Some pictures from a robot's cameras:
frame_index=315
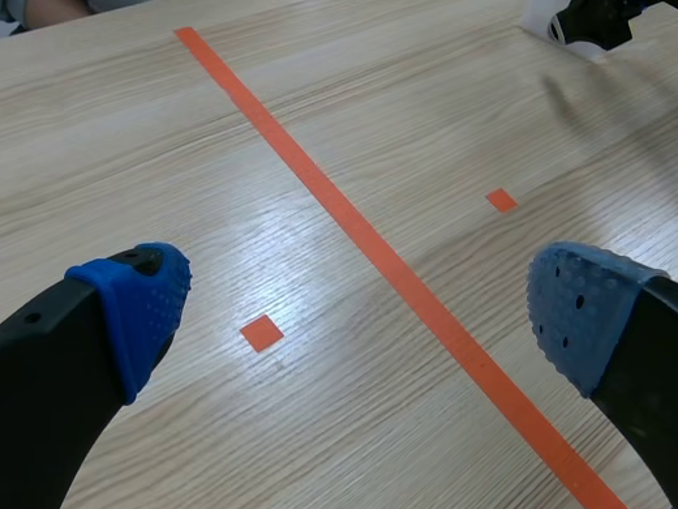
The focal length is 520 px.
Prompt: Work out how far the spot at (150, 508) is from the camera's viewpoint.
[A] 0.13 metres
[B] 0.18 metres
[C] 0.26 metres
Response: C

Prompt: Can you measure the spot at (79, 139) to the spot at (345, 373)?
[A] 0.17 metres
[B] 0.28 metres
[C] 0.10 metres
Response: B

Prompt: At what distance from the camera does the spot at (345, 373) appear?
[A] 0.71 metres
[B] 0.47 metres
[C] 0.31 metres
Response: C

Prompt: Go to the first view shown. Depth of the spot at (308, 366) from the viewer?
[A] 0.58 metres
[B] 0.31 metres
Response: B

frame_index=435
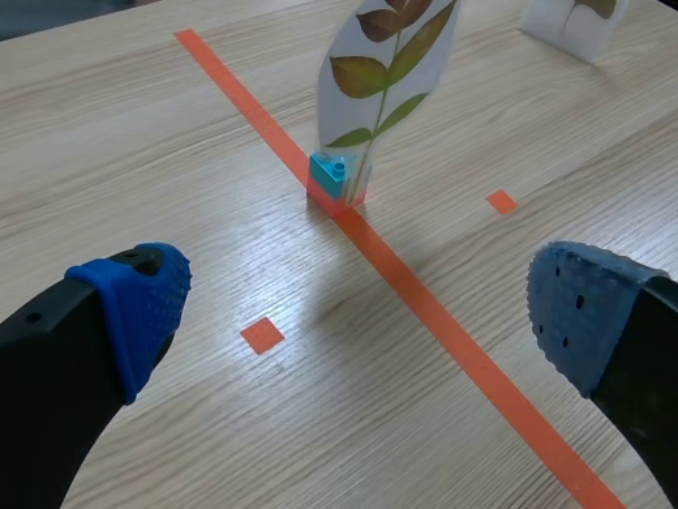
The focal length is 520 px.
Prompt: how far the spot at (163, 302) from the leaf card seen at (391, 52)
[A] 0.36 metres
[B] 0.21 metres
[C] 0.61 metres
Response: B

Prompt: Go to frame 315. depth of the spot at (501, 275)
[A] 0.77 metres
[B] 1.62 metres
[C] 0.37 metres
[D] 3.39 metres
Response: C

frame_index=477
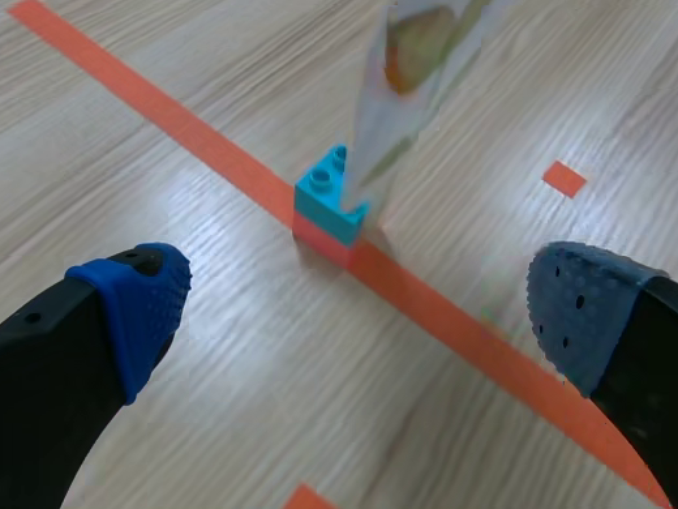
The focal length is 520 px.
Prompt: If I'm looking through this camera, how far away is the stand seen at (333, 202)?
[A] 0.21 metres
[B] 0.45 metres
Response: A

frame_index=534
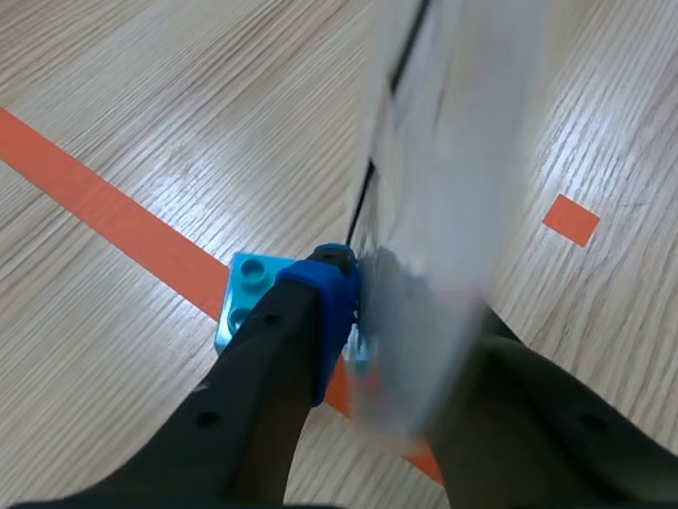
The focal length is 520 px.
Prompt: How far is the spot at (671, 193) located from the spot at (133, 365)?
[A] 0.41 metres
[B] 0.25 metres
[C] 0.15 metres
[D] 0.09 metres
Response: B

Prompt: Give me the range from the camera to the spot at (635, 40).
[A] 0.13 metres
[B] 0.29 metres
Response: B

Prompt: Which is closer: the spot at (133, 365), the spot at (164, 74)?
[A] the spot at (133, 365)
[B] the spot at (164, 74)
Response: A

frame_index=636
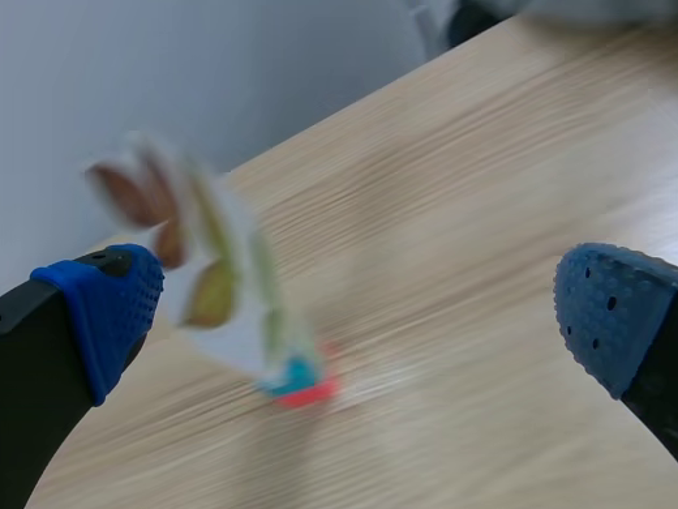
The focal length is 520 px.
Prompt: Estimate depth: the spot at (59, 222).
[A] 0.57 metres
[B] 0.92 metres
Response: A

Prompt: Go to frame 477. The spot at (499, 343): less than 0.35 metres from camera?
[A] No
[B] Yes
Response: B

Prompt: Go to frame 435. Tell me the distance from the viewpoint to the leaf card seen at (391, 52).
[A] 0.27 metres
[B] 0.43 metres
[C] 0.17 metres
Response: A

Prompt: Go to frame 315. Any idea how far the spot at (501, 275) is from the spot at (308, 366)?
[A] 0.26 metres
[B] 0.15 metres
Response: B

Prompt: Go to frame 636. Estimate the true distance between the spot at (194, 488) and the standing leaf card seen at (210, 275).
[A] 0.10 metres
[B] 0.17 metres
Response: B

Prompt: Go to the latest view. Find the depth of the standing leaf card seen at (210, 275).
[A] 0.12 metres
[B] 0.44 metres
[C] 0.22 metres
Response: C

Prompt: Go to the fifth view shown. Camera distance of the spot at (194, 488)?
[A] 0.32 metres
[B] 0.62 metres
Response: A

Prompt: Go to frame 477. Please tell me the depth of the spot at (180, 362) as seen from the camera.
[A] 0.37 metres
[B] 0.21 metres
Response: B

